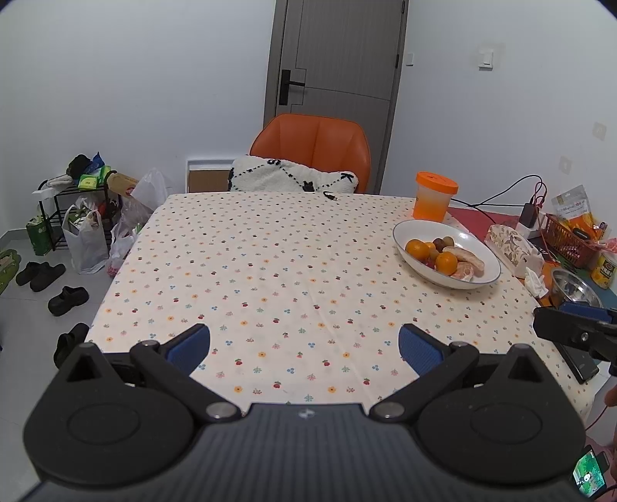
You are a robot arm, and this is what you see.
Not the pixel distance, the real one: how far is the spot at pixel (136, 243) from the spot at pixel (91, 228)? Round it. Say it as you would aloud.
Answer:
one hundred thirty-four centimetres
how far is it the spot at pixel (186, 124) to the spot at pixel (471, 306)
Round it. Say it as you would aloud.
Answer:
one hundred eighty-two centimetres
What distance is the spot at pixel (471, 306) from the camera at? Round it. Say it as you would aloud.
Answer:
thirty-eight centimetres
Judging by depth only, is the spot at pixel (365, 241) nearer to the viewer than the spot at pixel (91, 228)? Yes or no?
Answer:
yes
